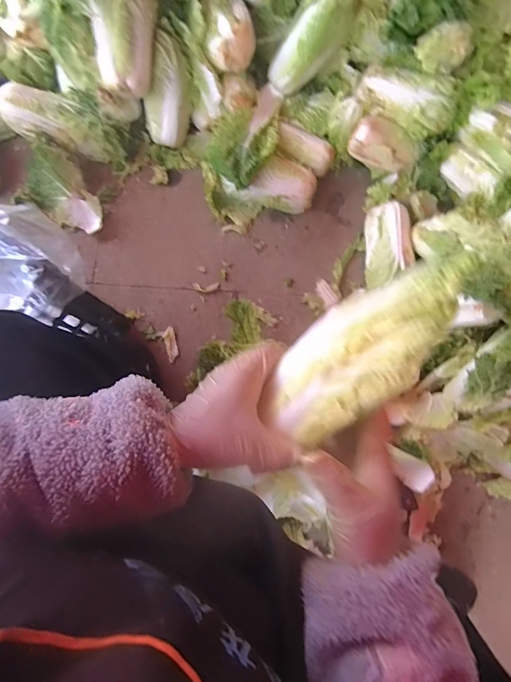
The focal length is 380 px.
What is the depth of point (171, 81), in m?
0.72
